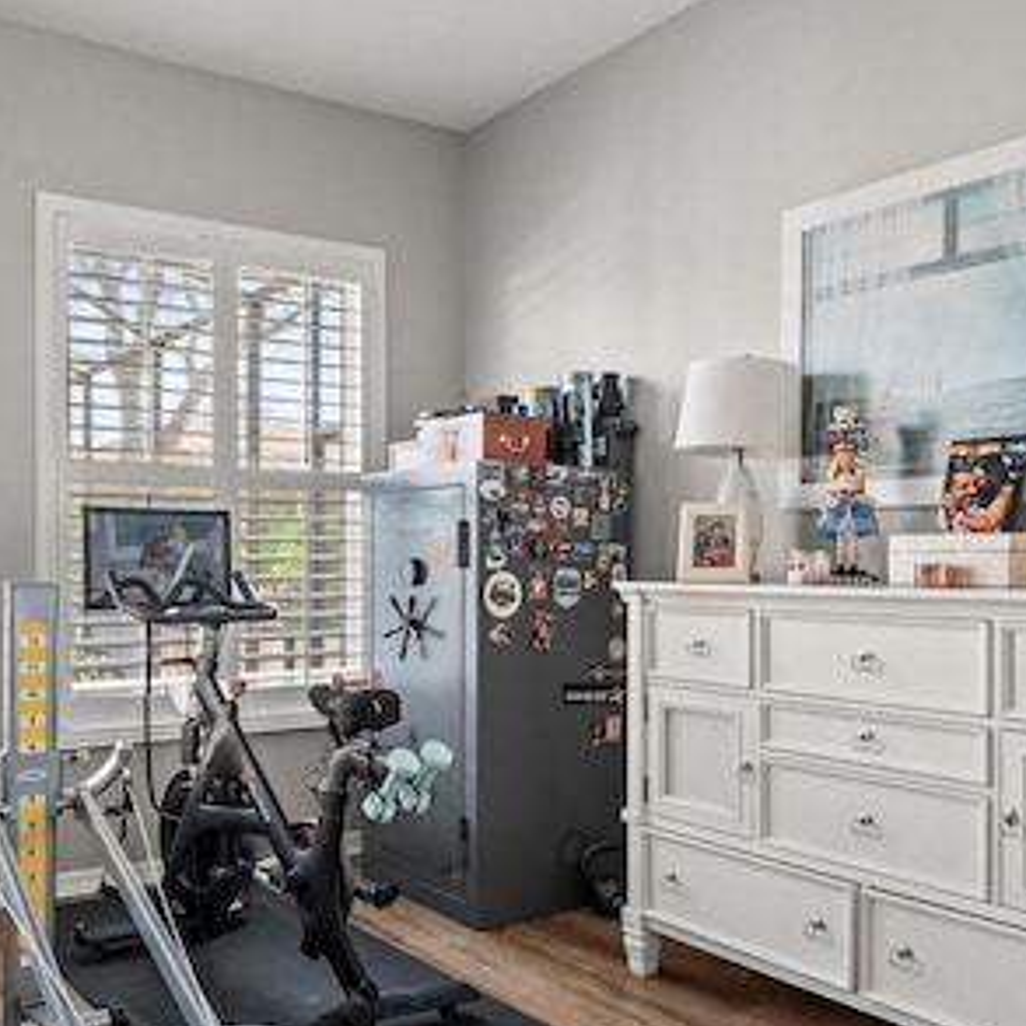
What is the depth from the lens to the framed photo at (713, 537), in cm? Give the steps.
Edge pixels: (713, 502), (713, 582)
Physical span parallel to the image plane ≈ 23.4 cm
Apparent span = 582 - 502 = 80 px
Focal length ≈ 1160 px
Distance = focal length · physical span / apparent span = 1160 · 23.4 / 80 = 339.3 cm
